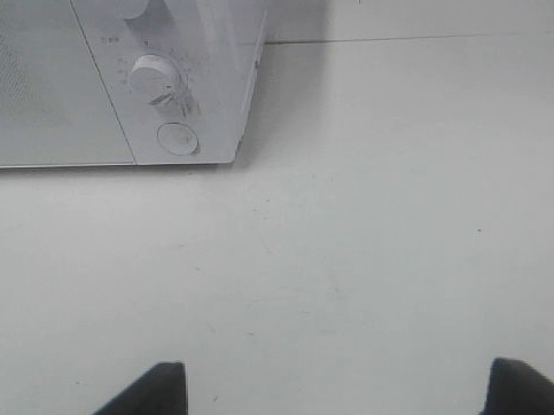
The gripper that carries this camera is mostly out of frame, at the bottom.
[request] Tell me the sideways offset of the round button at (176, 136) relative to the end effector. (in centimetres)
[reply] 13.2 cm to the left.
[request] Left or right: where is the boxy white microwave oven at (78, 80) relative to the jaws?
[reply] Left.
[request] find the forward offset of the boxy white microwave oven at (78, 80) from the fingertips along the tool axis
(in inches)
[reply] 15.4 in.
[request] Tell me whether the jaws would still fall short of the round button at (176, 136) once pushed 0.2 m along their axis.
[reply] Yes.
